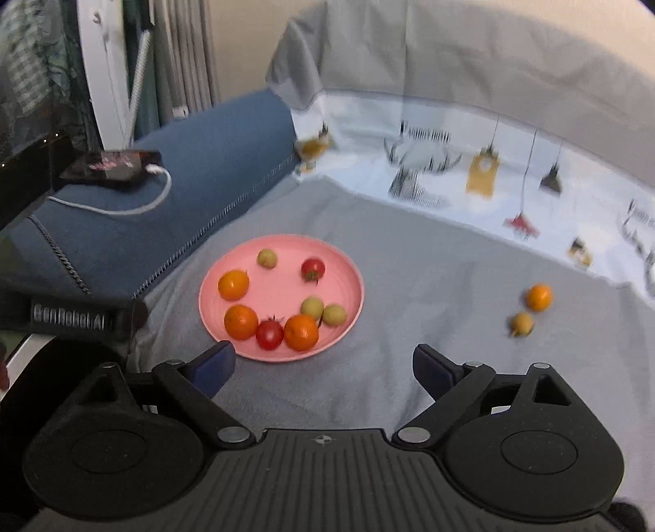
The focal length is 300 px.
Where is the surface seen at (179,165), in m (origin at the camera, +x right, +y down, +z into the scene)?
(-0.197, -0.147, 0.359)

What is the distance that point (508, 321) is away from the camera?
34.5cm

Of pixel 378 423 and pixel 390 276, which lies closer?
pixel 378 423

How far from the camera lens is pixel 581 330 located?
322 millimetres

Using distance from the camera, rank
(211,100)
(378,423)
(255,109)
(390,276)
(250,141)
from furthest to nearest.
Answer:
(211,100) → (255,109) → (250,141) → (390,276) → (378,423)

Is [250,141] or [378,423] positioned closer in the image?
[378,423]

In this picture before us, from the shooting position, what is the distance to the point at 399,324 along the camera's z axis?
346 millimetres

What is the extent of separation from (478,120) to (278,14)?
66.5 centimetres

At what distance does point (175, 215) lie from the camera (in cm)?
35.6

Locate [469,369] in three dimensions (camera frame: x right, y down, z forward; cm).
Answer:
(4.7, 3.1, 9.0)

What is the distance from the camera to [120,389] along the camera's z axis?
6.7 cm

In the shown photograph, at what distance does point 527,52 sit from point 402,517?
71.7cm

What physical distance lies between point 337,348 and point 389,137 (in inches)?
19.35

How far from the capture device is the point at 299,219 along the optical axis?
482 mm

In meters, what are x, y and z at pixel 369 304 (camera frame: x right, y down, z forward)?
(0.053, 0.036, 0.370)

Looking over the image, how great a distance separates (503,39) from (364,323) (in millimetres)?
616

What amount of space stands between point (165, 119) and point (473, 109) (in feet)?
2.638

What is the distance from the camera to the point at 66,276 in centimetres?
22.8

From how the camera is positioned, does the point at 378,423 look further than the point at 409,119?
No

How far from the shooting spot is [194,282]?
364 mm

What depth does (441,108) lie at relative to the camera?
52.0 centimetres

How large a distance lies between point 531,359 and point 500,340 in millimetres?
50

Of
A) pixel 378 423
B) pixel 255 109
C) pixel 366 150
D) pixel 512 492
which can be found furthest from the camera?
pixel 366 150
